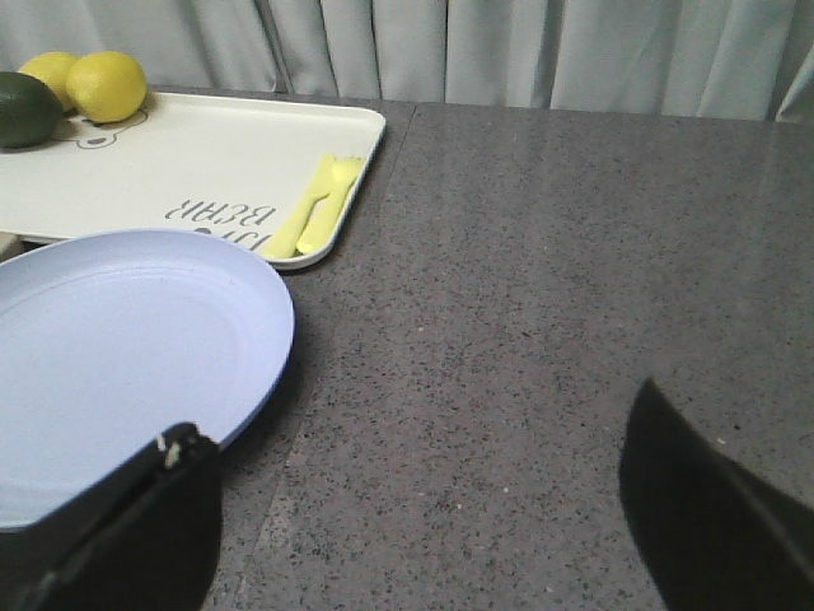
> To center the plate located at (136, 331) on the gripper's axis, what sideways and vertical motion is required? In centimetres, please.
left: 17.5 cm, down: 9.5 cm
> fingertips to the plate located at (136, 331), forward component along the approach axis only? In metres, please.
0.269 m
